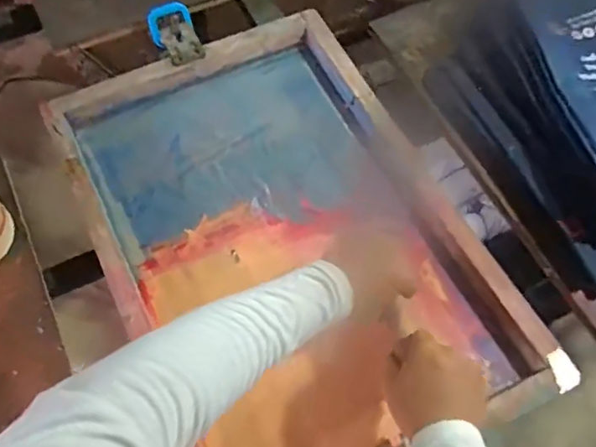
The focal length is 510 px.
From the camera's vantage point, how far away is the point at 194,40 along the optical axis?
2.667 ft

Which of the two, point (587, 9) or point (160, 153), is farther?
point (587, 9)

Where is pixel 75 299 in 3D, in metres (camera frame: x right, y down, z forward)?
(-0.476, 0.163, 1.045)

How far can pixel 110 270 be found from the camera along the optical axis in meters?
0.63

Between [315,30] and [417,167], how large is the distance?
0.944 ft

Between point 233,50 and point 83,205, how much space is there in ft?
1.14

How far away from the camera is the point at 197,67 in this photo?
79.9 centimetres

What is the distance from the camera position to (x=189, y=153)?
2.452 ft

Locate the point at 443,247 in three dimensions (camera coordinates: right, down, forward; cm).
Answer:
(19.5, 3.4, 70.6)

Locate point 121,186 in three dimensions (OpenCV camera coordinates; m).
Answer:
(-0.252, -0.052, 0.710)

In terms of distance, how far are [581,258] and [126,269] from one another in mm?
592

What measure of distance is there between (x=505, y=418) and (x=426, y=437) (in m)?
0.20

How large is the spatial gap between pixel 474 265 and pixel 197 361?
1.450ft

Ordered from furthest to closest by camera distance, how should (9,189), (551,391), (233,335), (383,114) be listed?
(383,114)
(9,189)
(551,391)
(233,335)

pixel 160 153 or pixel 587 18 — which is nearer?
pixel 160 153

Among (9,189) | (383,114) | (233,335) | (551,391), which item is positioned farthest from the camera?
(383,114)

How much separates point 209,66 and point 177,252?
0.31 metres

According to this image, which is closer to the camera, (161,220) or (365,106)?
(161,220)

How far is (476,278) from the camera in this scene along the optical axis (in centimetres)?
68.2

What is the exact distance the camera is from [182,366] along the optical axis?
0.36 metres

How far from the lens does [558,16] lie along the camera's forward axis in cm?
85.7

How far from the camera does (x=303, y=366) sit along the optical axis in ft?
1.99

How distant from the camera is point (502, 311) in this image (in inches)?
25.63
